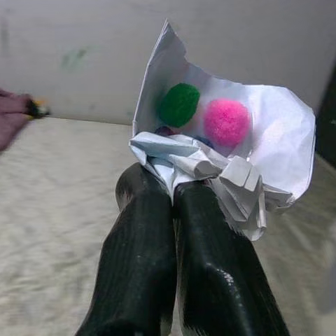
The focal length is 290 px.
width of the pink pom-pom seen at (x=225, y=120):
0.023 m.
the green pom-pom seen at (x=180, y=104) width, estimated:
0.016 m.
